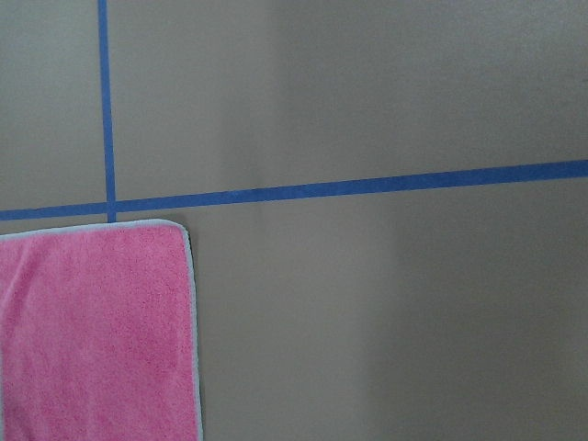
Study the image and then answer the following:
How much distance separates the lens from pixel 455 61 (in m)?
0.276

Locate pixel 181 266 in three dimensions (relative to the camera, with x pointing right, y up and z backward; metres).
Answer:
(-0.093, -0.039, -0.349)

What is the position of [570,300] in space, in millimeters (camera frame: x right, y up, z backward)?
(165, -49, -253)

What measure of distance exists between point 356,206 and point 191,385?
0.642ft

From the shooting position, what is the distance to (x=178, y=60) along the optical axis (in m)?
0.353

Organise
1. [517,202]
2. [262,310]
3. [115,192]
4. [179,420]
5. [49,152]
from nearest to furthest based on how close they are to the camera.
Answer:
[517,202]
[262,310]
[179,420]
[115,192]
[49,152]

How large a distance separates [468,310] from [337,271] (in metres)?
0.089

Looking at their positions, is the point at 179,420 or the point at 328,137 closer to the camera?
the point at 328,137

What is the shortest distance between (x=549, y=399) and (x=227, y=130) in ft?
0.939

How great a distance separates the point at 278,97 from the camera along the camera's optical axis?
320 millimetres

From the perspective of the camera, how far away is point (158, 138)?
1.180ft

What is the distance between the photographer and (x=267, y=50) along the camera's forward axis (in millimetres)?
324

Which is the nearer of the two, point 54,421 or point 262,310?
point 262,310

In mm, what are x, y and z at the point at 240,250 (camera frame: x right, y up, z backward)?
(-42, -25, -332)

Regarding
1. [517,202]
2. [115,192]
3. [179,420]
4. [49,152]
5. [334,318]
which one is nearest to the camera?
[517,202]

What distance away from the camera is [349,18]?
0.302 meters

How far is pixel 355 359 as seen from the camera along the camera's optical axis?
0.299 m

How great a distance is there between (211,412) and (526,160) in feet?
0.967

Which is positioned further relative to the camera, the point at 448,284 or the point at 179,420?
the point at 179,420

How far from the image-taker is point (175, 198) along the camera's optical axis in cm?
35.4

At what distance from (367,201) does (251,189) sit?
9.1cm

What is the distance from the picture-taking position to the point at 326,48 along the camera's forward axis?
0.308 m

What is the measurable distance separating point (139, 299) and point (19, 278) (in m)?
0.147
